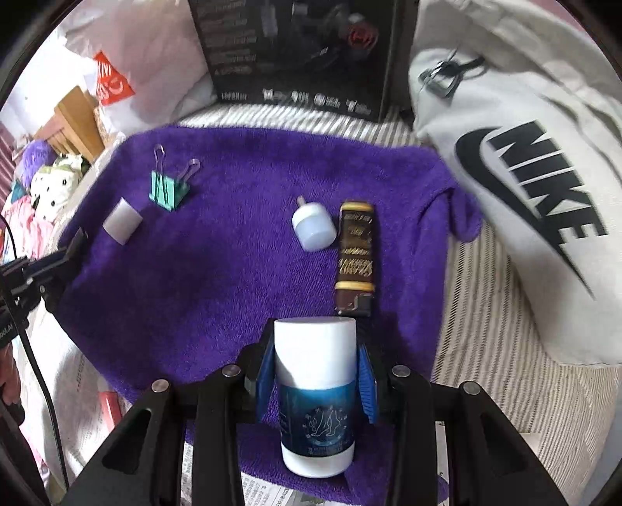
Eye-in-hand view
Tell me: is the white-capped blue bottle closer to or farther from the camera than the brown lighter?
Closer.

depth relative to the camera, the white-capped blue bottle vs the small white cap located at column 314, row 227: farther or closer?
Closer.

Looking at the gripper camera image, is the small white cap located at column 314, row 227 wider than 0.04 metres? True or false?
False.

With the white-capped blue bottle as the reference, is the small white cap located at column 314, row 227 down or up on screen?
Up.

